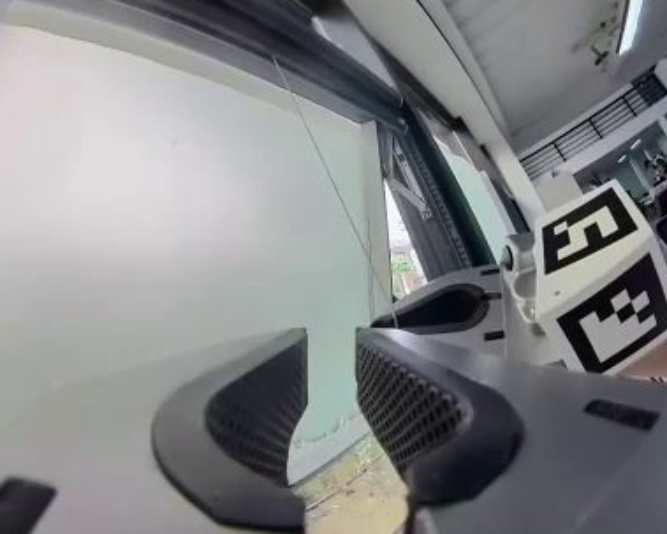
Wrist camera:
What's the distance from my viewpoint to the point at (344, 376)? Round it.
The point at (344, 376) appears at a camera distance of 59 cm.
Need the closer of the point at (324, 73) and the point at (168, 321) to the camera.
For the point at (324, 73) versus the point at (168, 321), closer to the camera is the point at (168, 321).
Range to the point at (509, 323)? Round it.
From the look of it, the point at (509, 323) is 15 cm from the camera.
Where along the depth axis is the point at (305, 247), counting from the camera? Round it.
The depth of the point at (305, 247) is 51 cm.
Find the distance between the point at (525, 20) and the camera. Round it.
The camera sees the point at (525, 20) at a depth of 122 cm.
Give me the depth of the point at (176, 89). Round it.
The camera sees the point at (176, 89) at a depth of 31 cm.
